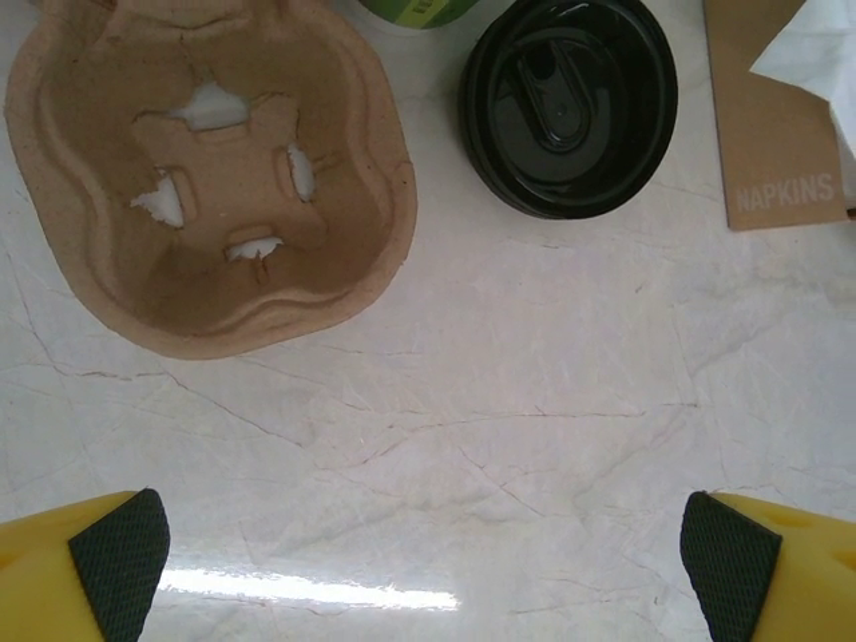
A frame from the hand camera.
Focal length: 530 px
If you extend the line from the loose black lid through the brown pulp cup carrier beyond the brown pulp cup carrier, does it keep heading right or left horizontally?
=> left
If you number the objects in this photo along a horizontal line so that the brown pulp cup carrier gets a larger number than the loose black lid, do you start counting from the left or right?
=> right
